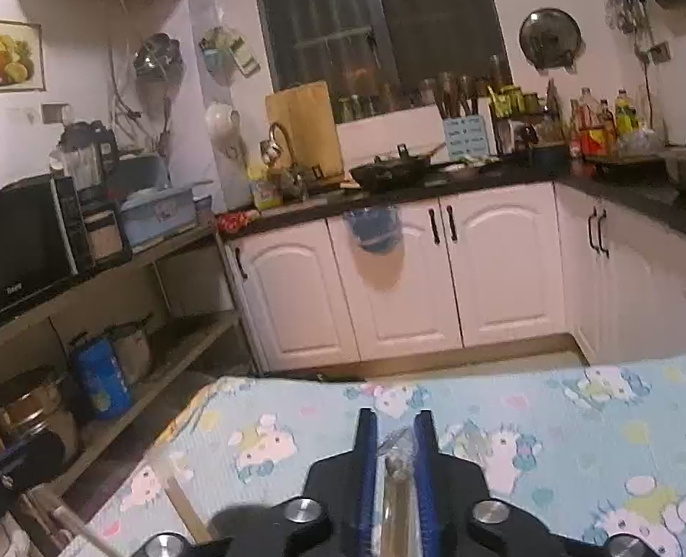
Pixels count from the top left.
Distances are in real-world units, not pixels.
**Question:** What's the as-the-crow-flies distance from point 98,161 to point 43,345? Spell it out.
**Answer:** two feet

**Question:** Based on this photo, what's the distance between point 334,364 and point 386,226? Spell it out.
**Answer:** two feet

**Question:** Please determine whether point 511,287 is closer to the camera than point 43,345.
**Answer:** no

